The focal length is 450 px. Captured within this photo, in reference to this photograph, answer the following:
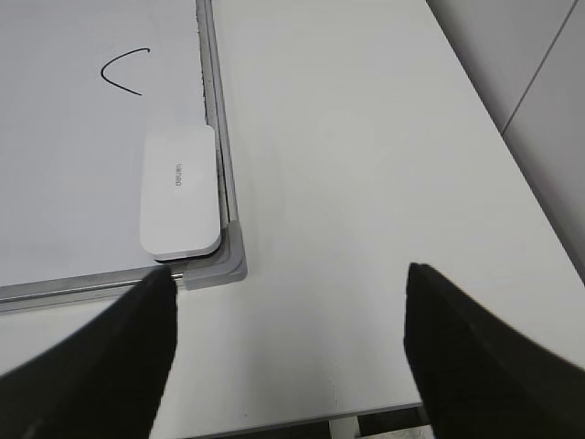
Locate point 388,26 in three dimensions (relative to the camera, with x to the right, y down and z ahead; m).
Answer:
(0.115, -0.216, 0.555)

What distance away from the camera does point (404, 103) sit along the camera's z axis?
0.48m

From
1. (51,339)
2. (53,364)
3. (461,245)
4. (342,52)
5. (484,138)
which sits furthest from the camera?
(342,52)

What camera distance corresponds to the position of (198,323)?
13.06 inches

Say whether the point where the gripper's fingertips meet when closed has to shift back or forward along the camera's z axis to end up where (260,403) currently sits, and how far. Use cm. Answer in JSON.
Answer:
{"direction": "forward", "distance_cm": 18.1}

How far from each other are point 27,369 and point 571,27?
1.415 ft

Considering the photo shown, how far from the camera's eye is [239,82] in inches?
19.15

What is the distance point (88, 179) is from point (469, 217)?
1.111ft

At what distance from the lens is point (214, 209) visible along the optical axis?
13.82 inches

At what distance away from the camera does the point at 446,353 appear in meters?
0.09

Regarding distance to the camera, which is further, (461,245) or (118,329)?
(461,245)

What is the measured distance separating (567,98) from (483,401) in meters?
0.38

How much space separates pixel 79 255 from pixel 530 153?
1.369ft

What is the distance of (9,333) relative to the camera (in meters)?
0.32

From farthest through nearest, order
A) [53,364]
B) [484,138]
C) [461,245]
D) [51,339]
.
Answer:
1. [484,138]
2. [461,245]
3. [51,339]
4. [53,364]

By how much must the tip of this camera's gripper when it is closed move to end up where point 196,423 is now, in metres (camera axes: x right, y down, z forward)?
(-0.063, 0.118, 0.173)

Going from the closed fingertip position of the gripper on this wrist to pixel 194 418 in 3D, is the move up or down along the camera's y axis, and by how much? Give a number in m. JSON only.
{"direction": "down", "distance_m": 0.115}

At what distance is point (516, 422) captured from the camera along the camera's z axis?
6.7 cm

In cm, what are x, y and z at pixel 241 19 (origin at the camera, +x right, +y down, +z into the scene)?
(-6.5, -22.4, 55.2)

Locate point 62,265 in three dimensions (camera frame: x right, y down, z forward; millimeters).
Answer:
(-181, 49, 352)

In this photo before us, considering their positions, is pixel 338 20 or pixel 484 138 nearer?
pixel 484 138

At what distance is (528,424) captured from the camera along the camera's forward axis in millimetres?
63

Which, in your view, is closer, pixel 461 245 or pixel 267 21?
pixel 461 245

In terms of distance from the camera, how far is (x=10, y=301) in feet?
1.08

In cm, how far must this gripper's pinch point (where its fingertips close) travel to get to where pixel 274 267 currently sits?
24.1

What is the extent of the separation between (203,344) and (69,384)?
26.6cm

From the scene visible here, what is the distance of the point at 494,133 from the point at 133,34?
1.355 ft
